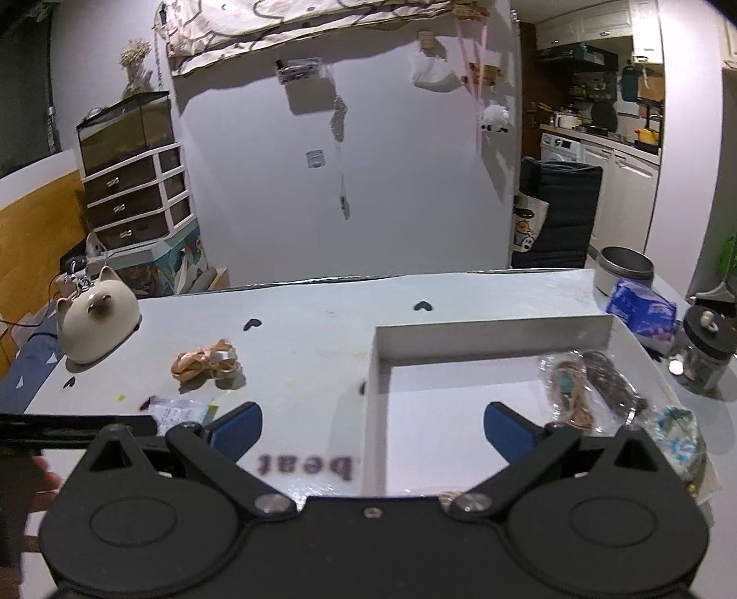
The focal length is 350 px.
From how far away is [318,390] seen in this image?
0.380 meters

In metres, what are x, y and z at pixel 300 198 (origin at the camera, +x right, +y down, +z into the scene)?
(-0.249, -0.407, 1.085)

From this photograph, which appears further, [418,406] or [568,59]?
[568,59]

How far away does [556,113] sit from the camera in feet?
7.201

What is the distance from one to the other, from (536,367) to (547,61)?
10.423ft

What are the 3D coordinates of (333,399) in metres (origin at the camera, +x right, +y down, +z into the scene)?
(-0.045, 0.087, 0.368)

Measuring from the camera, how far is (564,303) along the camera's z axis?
0.480m

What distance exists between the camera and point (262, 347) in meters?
0.450

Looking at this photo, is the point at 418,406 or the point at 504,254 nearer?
the point at 418,406

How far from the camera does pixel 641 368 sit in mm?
307

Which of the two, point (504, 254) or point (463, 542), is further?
point (504, 254)

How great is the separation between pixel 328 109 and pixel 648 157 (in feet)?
5.691

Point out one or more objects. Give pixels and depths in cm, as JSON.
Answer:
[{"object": "cat figurine", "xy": [99, 330], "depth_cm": 43.2}]

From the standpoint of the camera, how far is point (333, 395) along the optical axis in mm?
373

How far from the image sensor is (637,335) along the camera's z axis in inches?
14.56

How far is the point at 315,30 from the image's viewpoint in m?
0.723

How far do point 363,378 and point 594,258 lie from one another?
95.67 inches

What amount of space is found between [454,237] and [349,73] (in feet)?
2.165
